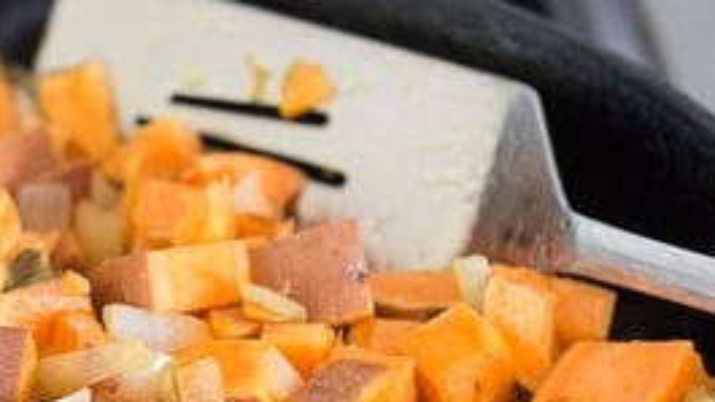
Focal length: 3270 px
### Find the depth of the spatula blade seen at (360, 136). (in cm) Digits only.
63.8

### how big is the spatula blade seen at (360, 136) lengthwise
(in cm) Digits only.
10.8

